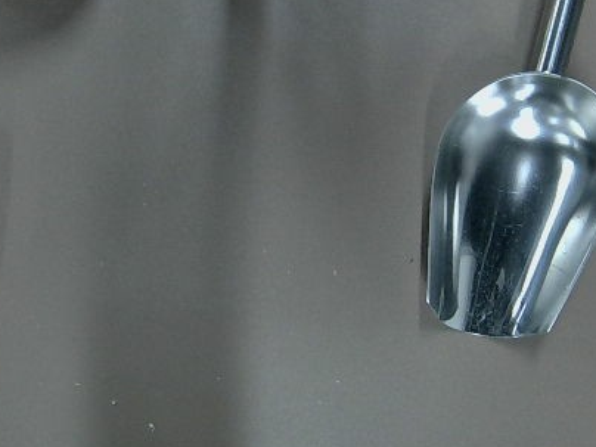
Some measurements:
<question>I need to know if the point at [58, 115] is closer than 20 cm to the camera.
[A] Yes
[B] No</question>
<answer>B</answer>
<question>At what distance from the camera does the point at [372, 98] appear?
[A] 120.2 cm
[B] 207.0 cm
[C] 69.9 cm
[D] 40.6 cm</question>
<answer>D</answer>
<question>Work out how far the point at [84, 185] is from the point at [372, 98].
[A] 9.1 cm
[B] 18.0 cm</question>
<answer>B</answer>
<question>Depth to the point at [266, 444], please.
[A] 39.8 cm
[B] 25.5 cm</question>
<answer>A</answer>
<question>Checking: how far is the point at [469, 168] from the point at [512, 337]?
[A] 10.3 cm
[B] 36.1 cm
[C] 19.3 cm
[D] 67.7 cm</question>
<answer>A</answer>
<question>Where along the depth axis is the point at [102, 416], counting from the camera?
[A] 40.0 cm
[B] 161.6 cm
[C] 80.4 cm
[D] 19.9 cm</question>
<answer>A</answer>
